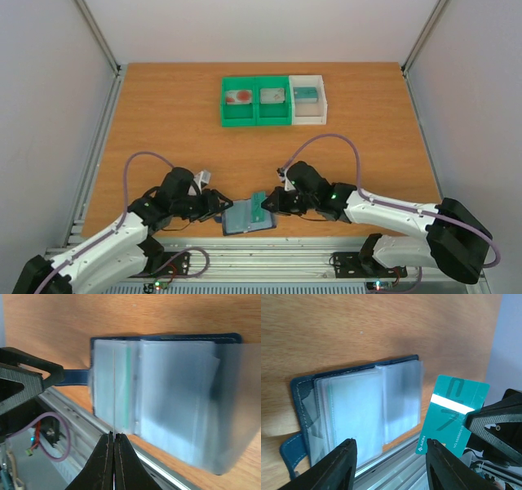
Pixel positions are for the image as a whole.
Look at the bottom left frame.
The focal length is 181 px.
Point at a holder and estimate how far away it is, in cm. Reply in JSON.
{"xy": [169, 403], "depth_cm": 14.6}
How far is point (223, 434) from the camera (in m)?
0.120
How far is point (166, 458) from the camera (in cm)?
17.1
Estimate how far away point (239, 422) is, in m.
0.116
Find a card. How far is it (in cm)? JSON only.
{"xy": [114, 403], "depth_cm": 19.3}
